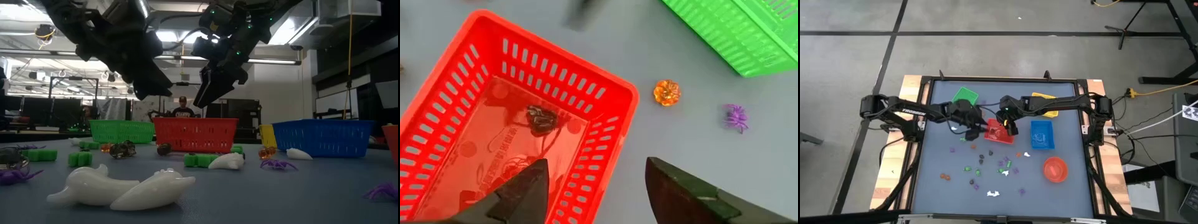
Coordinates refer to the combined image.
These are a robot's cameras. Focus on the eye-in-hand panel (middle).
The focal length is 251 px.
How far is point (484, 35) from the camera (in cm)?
15.8
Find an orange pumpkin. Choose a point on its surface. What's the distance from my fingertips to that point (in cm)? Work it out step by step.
Where the fingertips would meet: pixel (596, 172), depth ~ 10.9 cm
Orange pumpkin: pixel (665, 92), depth ~ 22.2 cm
Forward = object depth - fingertip depth = 22.2 - 10.9 = 11.3 cm
Right of the fingertips ~ 7.3 cm
Down from the fingertips ~ -5.2 cm
Distance = sqrt(forward**2 + right**2 + down**2) = sqrt(11.3**2 + 7.3**2 + (-5.2)**2) = 14.4 cm
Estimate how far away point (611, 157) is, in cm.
14.5
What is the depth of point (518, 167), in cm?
18.7
